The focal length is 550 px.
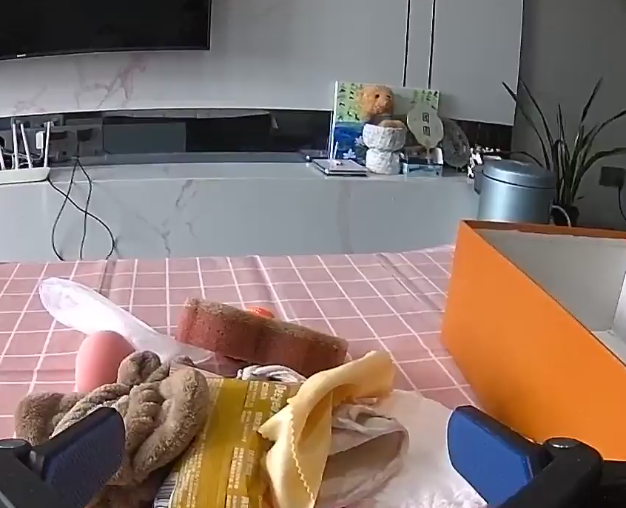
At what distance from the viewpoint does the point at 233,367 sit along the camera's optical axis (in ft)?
1.237

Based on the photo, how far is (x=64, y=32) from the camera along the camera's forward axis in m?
1.503

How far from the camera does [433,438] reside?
32.5 centimetres

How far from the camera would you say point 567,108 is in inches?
82.37

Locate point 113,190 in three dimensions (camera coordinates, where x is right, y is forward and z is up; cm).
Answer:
(-58.9, 155.9, 19.4)

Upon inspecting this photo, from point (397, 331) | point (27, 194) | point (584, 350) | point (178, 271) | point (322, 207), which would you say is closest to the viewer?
point (584, 350)

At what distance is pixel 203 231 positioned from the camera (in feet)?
5.463

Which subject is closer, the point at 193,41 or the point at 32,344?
the point at 32,344

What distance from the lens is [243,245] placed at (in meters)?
1.709

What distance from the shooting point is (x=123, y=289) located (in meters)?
0.586

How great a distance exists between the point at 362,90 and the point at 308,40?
9.93 inches

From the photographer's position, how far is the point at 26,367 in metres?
0.420

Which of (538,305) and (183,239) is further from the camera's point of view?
(183,239)

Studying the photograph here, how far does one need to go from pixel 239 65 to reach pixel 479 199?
2.986ft

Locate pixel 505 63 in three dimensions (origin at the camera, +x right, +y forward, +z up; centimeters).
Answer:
(75.0, 196.3, 74.4)

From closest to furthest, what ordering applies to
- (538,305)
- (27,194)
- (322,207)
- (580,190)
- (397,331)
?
1. (538,305)
2. (397,331)
3. (27,194)
4. (322,207)
5. (580,190)

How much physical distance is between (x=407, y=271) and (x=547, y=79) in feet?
5.757

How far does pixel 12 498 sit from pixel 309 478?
0.217 meters

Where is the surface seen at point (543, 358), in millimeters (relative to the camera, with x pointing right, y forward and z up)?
(149, 329, -65)

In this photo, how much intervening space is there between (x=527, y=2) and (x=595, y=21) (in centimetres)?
36.0

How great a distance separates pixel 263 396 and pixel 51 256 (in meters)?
1.484

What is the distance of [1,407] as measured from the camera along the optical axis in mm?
363

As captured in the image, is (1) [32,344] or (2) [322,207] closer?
(1) [32,344]
